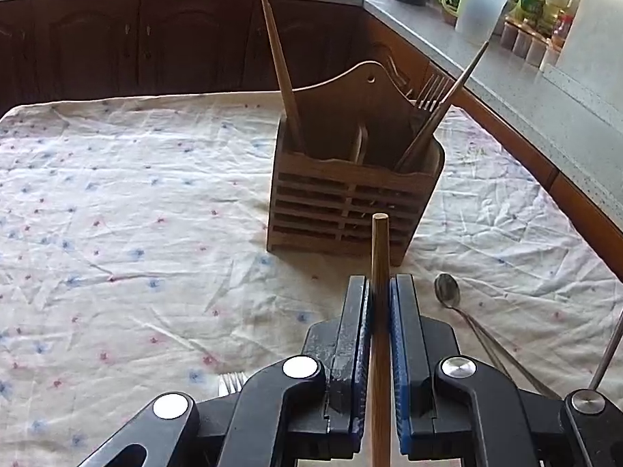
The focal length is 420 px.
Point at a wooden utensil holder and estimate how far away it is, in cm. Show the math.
Position in the image: (325, 205)
Opposite edges: (271, 182), (426, 206)
Span in pixels = sqrt((426 - 271)^2 + (206 - 182)^2) = 157 px
Real span ≈ 14.5 cm
Depth = focal length * real span / span in pixels = 420 * 14.5 / 157 = 38.8 cm
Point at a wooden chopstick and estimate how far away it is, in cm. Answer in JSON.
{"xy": [379, 276], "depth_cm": 12.0}
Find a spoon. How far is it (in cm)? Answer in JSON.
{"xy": [447, 288], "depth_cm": 41.5}
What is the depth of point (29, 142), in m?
0.420
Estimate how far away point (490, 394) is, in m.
0.072
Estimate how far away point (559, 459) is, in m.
0.063
